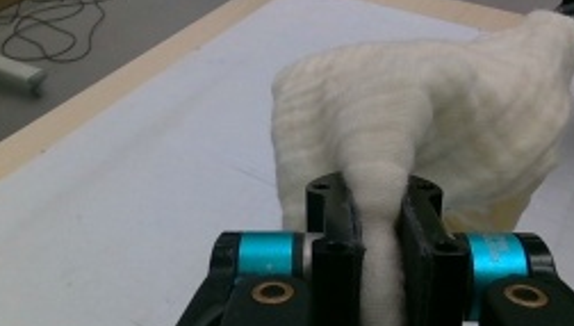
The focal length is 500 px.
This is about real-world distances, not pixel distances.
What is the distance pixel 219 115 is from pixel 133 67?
160 mm

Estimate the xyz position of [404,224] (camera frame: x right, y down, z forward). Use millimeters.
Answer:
(23, 12, 93)

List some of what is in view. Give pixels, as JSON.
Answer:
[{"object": "towel", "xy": [431, 124]}]

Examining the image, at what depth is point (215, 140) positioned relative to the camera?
17.40 inches

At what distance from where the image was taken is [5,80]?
170.5 cm

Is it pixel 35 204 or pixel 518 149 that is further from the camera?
pixel 35 204

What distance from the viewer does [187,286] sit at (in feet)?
1.08

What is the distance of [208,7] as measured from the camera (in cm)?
209.8

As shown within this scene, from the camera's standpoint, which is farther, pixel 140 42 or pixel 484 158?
pixel 140 42

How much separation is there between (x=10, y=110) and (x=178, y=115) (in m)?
1.39

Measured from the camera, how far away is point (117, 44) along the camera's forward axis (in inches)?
75.45

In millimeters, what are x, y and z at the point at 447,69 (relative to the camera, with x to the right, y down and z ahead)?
(43, -25, 131)

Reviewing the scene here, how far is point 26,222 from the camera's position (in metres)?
0.38

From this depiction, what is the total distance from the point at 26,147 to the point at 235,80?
0.20 metres

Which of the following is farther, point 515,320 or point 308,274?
point 308,274

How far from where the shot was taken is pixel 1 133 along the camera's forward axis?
1.53m

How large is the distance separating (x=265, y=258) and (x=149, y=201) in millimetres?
322

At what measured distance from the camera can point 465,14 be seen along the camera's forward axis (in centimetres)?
60.6
